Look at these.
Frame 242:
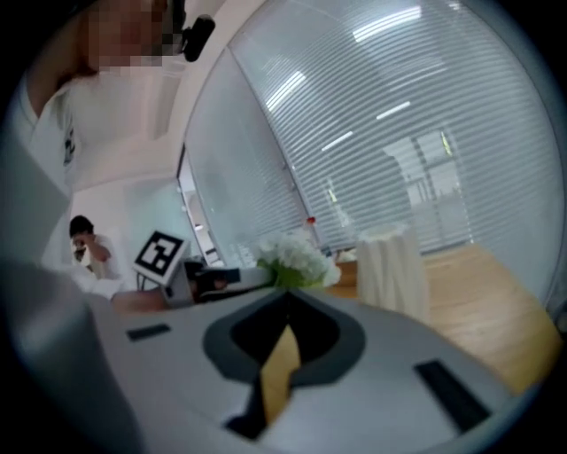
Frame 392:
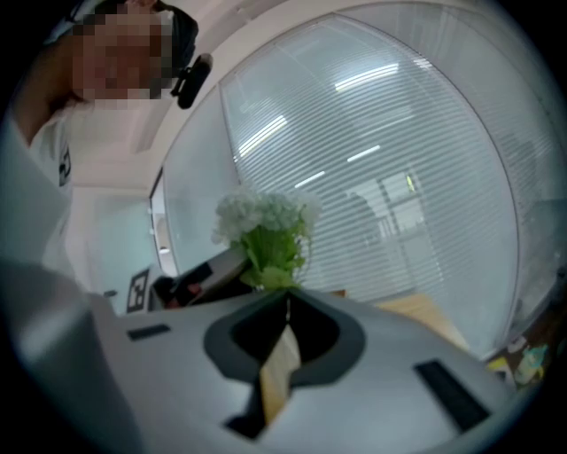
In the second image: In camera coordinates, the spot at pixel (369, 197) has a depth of 0.388 m.
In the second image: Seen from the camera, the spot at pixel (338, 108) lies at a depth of 0.398 m.
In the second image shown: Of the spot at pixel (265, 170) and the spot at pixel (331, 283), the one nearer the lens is the spot at pixel (331, 283).
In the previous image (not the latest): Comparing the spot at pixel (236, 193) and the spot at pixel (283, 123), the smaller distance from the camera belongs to the spot at pixel (283, 123).
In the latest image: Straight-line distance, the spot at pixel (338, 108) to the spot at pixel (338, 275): 0.630 m.
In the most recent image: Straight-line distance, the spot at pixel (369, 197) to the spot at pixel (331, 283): 0.330 m.
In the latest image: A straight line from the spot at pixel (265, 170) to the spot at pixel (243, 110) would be 0.449 m long.
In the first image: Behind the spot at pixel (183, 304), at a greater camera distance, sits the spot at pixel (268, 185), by 0.514 m.
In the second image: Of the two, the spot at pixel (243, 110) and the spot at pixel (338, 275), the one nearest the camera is the spot at pixel (338, 275).
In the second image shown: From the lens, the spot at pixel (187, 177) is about 0.877 m away.
